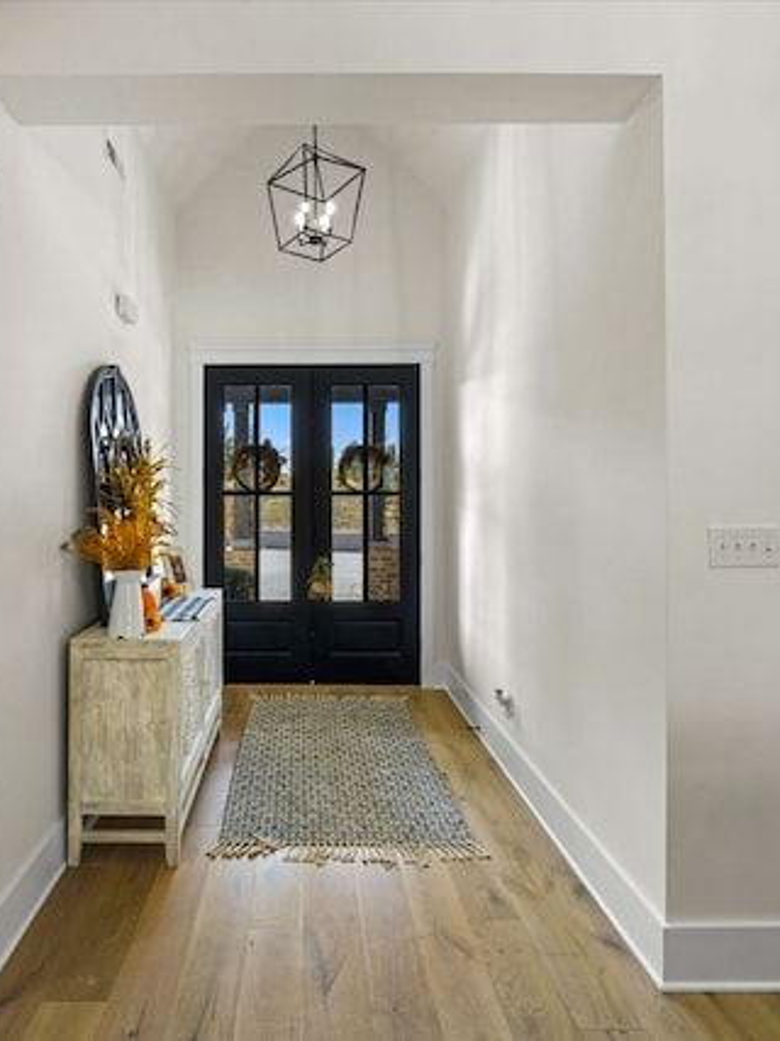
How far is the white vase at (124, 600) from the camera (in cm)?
266.0
